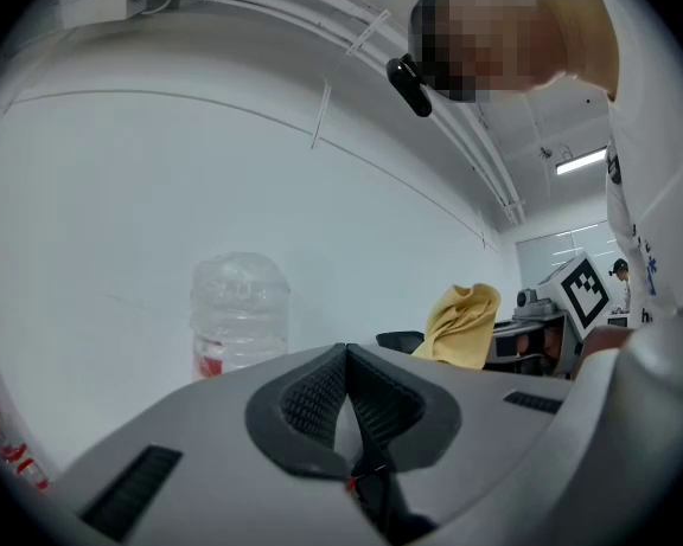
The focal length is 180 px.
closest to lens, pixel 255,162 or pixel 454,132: pixel 255,162
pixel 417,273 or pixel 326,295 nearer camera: pixel 326,295
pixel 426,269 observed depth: 46.0 inches
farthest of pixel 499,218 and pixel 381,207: pixel 499,218
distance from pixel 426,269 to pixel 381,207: 21.0 inches
